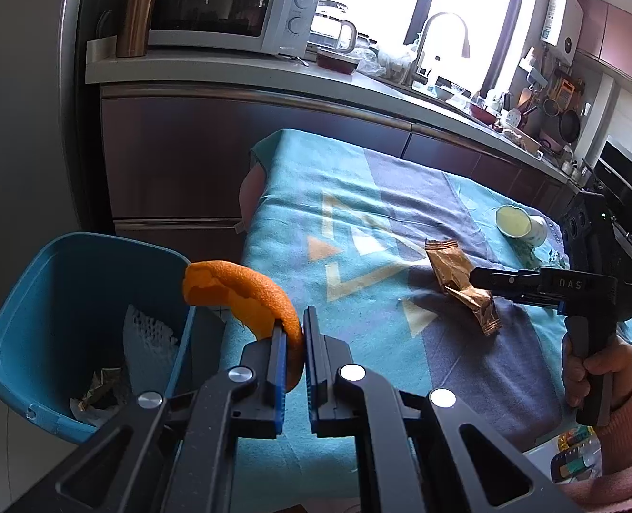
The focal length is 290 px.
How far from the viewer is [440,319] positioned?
0.225 meters

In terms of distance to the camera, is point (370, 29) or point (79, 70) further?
point (370, 29)

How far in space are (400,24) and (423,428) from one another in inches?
60.57

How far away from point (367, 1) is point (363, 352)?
1.409 m

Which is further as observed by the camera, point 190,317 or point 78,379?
point 78,379

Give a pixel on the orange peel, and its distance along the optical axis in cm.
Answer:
(244,298), 11.7 cm

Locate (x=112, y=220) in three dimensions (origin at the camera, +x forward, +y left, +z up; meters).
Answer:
(0.605, 0.507, 0.085)

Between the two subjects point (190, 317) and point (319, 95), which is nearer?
point (190, 317)

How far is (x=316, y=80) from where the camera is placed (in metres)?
0.516

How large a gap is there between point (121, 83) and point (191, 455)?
585 millimetres

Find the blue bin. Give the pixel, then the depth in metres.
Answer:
[54, 295], 0.218 metres

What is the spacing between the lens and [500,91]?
1351mm

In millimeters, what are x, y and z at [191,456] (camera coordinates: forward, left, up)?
(47, 25, -43)

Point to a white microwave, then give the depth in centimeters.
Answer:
(225, 12), 48.2 centimeters

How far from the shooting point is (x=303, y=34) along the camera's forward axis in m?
0.595

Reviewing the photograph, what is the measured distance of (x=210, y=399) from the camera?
0.066 metres

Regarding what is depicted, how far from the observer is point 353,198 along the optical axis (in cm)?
32.3

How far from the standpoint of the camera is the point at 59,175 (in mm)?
360

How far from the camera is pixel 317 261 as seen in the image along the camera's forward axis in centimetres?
23.3

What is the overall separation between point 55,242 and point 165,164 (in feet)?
1.204

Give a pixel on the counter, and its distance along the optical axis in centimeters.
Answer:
(215, 72), 43.7 centimeters
